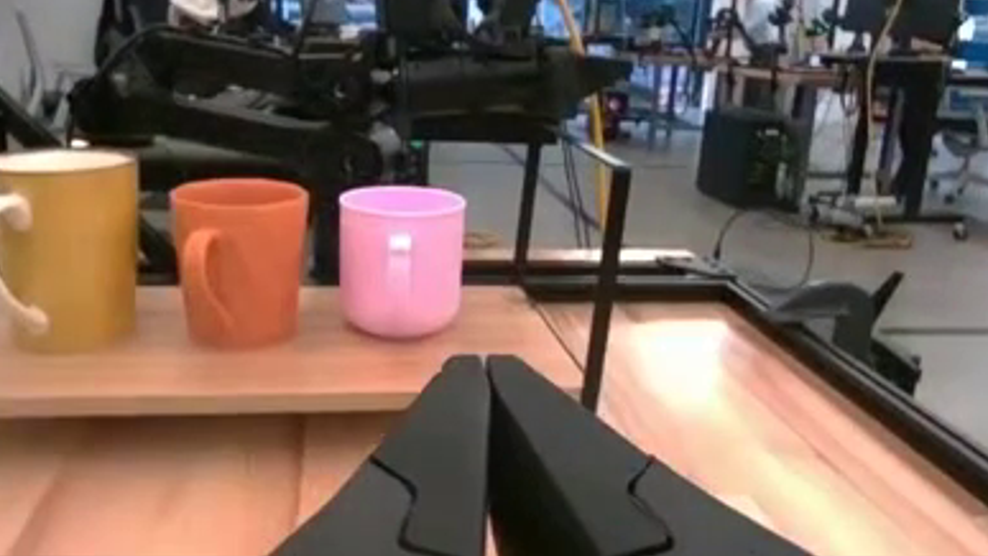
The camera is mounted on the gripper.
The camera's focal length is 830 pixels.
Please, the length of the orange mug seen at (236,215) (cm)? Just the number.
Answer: 11
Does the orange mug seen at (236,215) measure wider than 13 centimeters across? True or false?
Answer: False.
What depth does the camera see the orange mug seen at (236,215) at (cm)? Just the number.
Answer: 50
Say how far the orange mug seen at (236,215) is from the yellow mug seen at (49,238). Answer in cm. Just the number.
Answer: 11
